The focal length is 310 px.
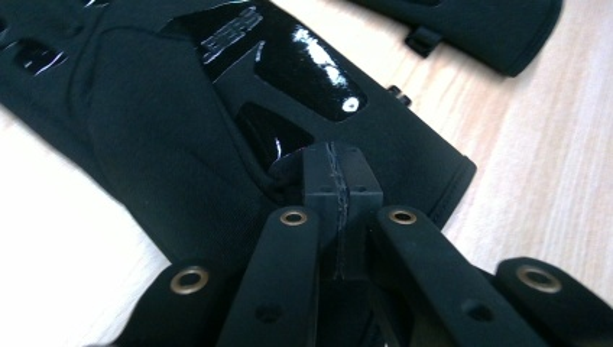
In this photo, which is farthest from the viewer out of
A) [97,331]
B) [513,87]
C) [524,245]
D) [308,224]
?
[513,87]

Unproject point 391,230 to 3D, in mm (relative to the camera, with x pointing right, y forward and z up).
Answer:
(19, 70, -13)

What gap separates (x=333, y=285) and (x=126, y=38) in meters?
0.11

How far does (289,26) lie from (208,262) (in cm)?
9.9

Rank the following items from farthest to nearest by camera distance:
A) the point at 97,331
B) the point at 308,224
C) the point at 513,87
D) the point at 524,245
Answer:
the point at 513,87, the point at 524,245, the point at 97,331, the point at 308,224

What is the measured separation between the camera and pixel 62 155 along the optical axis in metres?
0.10

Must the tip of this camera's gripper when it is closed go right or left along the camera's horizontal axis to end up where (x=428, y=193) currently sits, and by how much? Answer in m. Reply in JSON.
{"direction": "right", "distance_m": 0.032}

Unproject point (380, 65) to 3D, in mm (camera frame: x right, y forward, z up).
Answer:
(33, 139, 48)

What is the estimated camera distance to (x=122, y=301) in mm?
98

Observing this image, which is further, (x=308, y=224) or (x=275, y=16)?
(x=275, y=16)

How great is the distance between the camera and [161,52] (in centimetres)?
11.1

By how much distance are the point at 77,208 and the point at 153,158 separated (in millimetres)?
35

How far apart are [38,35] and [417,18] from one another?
147mm

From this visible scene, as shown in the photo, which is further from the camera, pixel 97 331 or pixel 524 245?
pixel 524 245

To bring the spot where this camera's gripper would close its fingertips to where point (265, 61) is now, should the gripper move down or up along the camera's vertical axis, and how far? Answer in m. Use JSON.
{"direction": "up", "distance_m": 0.045}

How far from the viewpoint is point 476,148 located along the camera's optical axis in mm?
133

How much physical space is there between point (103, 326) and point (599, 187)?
198mm

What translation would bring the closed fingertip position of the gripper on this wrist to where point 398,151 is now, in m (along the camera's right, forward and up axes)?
(0.023, 0.001, 0.010)

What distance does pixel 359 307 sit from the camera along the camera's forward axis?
92mm

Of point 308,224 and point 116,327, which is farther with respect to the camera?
point 116,327

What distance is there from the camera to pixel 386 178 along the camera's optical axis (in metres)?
0.11

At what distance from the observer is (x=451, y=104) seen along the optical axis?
0.14 metres

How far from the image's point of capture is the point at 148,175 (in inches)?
3.77

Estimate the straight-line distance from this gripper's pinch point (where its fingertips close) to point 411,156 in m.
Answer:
0.03

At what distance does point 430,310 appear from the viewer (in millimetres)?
51

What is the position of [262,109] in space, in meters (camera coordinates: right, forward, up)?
(-0.016, 0.111, 0.023)

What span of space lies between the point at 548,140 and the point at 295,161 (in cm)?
11.8
